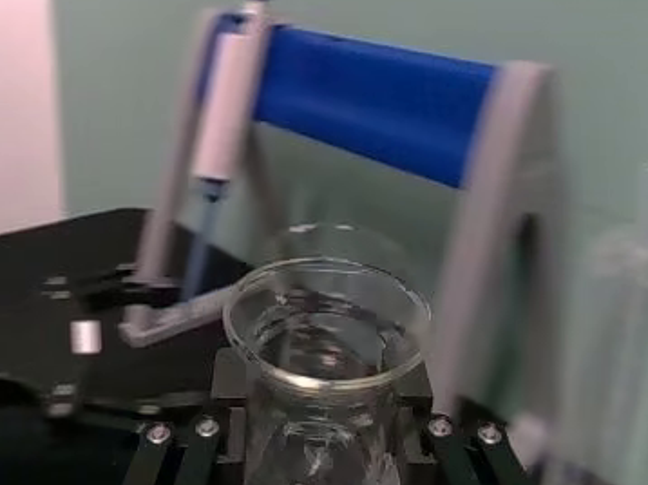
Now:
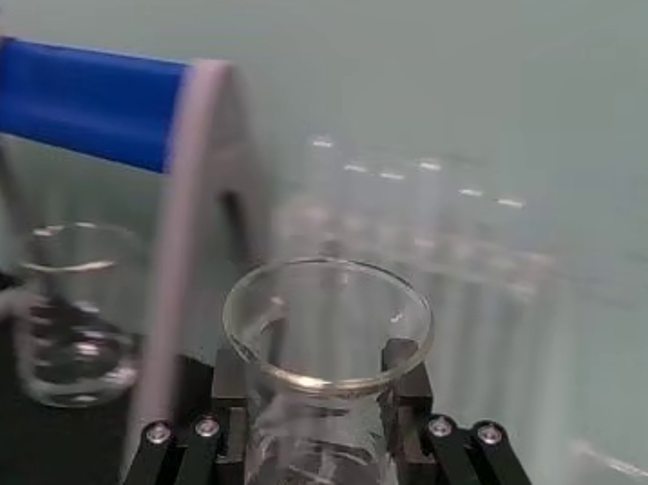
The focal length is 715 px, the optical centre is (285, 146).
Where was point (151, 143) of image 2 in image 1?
[443, 152]
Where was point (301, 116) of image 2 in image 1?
[611, 131]
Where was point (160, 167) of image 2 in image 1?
[455, 180]
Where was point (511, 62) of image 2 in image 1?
out of view
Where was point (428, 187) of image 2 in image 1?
out of view
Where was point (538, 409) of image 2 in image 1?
out of view
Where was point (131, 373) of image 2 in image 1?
hidden
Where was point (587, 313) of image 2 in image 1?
out of view
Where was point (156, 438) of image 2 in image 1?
on the gripper
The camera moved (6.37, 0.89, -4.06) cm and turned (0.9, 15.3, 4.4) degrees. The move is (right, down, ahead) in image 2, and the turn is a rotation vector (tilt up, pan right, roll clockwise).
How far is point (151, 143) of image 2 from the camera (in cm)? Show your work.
Match in image 1: (443, 152)
Lens distortion: small
Without the rotation = (443, 152) rotated by (-0.9, -15.3, -4.4) degrees = (250, 158)
Parallax in x = 250 - 151 = 99 px
Pixels from centre = 250 - 285 = -35 px
Depth = (focal length * move right - pixels from centre * move ahead) / parallax = (715 * 6.37 - (-35) * (-4.06)) / 99 = (4554.55 - 142.1) / 99 = 4412.45 / 99 = 44.6 cm
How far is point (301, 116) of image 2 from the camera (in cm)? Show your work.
Match in image 1: (611, 131)
Lens distortion: small
Without the rotation = (611, 131) rotated by (-0.9, -15.3, -4.4) degrees = (400, 127)
Parallax in x = 400 - 301 = 99 px
Pixels from centre = 400 - 285 = 115 px
Depth = (focal length * move right - pixels from centre * move ahead) / parallax = (715 * 6.37 - 115 * (-4.06)) / 99 = (4554.55 - (-466.9)) / 99 = 5021.45 / 99 = 50.7 cm
